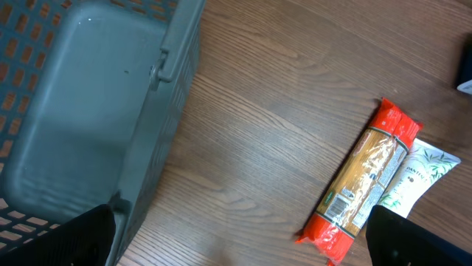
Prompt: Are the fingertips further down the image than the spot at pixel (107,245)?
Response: No.

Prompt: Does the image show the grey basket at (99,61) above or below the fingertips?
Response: Above.

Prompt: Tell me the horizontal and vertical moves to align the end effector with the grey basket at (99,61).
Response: Left by 24.0 centimetres, up by 0.3 centimetres.

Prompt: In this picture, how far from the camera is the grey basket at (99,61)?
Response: 41.4 centimetres.

